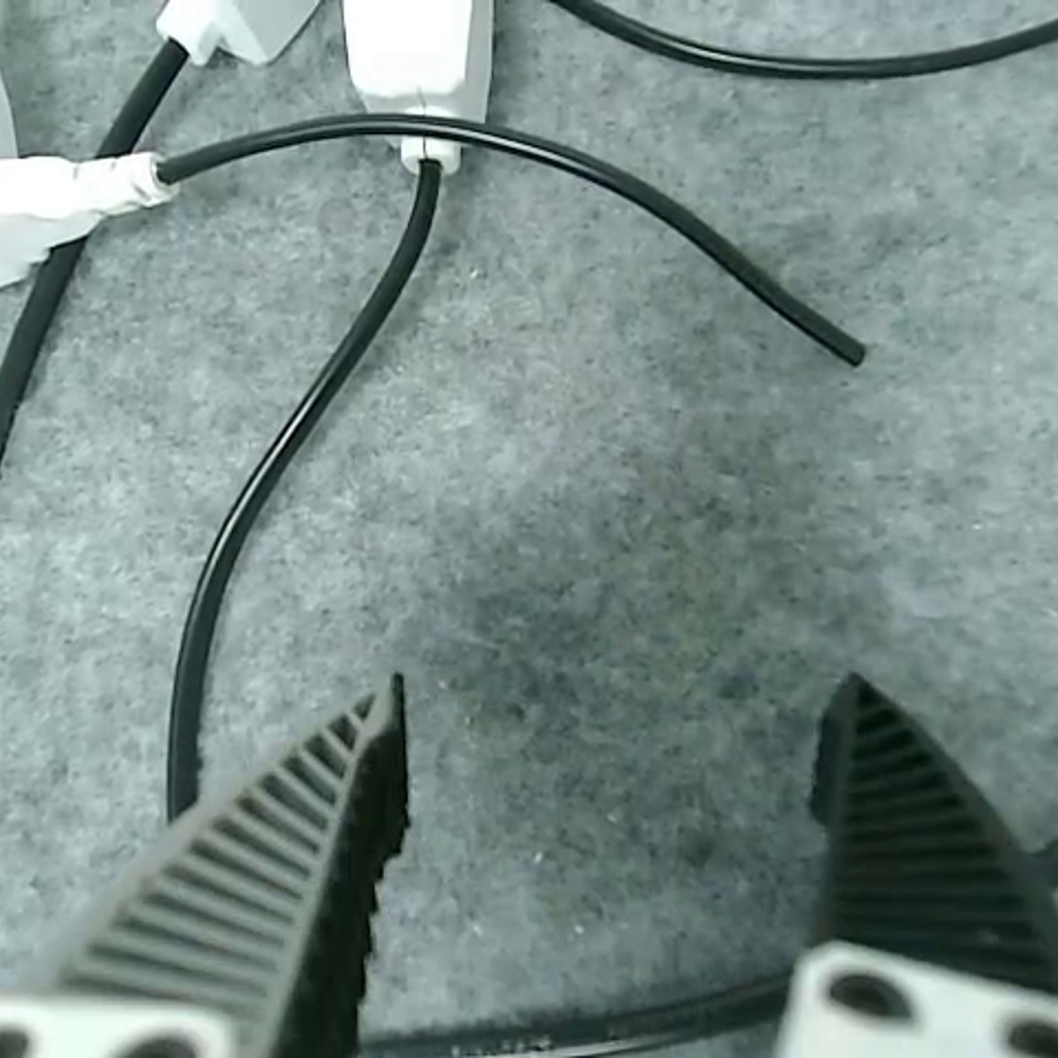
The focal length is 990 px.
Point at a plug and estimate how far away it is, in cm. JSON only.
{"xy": [252, 31], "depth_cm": 19.3}
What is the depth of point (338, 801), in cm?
9.9
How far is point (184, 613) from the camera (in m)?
0.176
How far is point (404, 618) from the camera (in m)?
0.169
